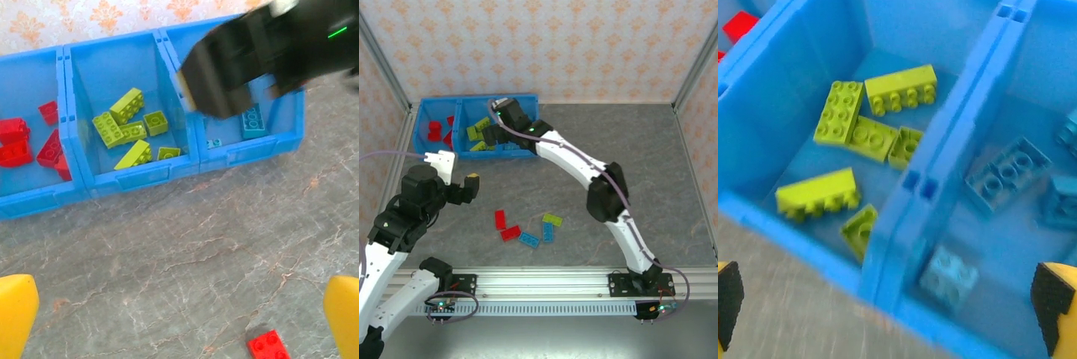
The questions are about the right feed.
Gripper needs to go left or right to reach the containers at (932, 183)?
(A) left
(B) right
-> (B)
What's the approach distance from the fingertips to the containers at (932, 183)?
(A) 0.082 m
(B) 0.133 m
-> (A)
